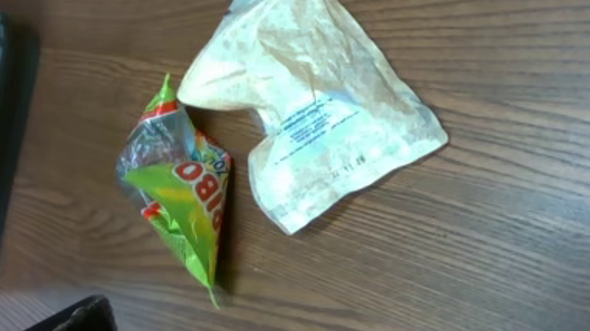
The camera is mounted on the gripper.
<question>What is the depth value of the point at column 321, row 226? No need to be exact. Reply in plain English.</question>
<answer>Close to 38 centimeters.</answer>
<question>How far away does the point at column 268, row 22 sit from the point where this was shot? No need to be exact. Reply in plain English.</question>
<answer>Roughly 39 centimeters from the viewpoint.</answer>
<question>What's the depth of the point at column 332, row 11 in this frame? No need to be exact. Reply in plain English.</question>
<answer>38 centimeters.</answer>
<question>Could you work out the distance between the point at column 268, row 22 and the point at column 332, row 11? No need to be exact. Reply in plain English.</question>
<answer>My estimate is 5 centimeters.</answer>
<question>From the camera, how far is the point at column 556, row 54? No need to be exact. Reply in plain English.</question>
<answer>The depth is 29 centimeters.</answer>
